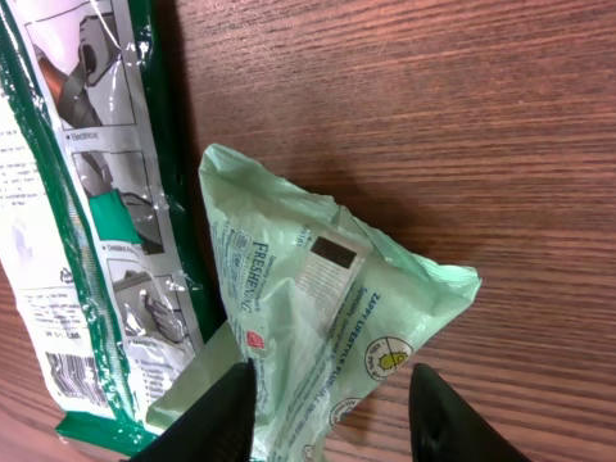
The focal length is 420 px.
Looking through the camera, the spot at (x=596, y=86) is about 93 mm away.
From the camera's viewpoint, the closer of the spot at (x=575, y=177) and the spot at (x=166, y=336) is the spot at (x=575, y=177).
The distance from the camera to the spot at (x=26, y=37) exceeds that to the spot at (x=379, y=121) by 39 mm.
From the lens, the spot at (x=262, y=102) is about 136 mm away.
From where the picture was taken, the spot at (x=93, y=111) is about 153 mm away.
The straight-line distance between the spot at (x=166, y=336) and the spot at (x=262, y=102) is 109 mm.
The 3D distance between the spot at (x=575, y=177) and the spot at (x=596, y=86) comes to 22 mm.
